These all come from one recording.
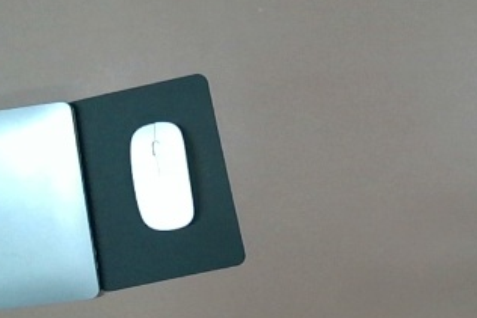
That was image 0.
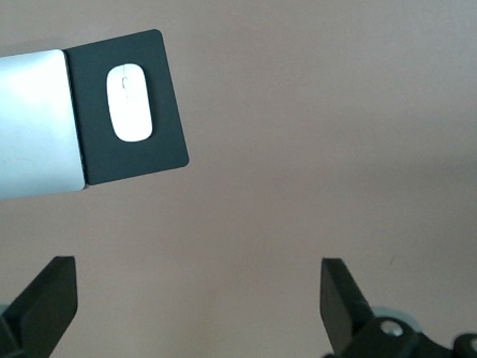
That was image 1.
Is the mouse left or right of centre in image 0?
Left.
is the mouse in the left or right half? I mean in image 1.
Left.
